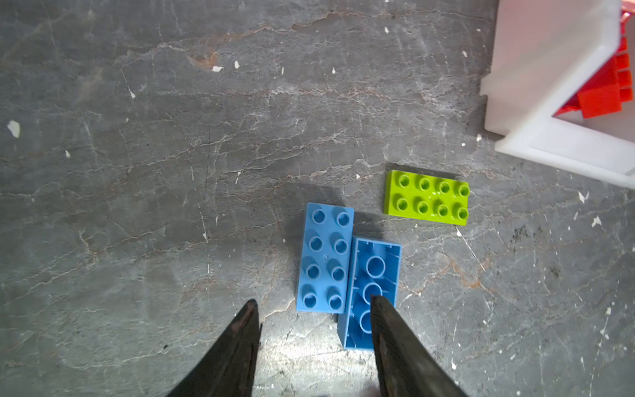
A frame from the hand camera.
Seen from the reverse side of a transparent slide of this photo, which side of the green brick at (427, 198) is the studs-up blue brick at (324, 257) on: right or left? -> right
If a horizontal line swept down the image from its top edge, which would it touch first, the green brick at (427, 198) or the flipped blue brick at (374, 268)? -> the green brick
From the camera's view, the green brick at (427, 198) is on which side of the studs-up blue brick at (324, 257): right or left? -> right
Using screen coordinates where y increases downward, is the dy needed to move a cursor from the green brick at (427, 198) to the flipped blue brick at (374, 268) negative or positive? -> positive
